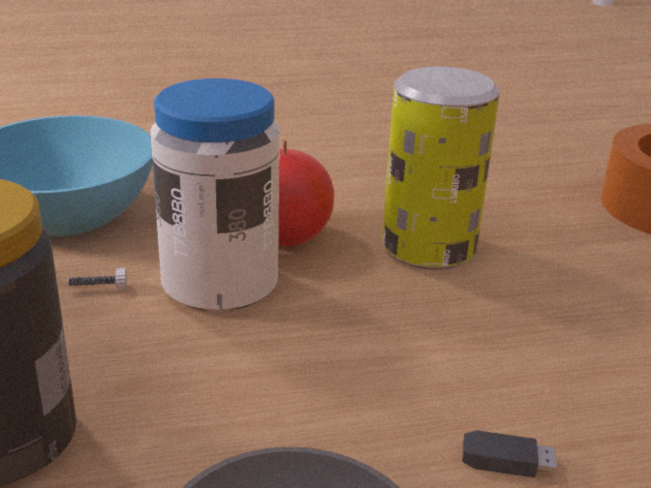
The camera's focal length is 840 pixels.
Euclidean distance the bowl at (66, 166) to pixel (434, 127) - 11.8 inches
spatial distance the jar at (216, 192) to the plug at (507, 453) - 8.1 inches
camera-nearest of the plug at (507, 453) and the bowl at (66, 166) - The plug
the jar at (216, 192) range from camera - 18.5 inches
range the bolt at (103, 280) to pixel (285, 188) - 5.2 inches
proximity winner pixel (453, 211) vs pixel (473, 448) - Pixel (473, 448)
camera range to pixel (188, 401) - 17.5 inches
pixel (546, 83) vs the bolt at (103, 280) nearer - The bolt at (103, 280)
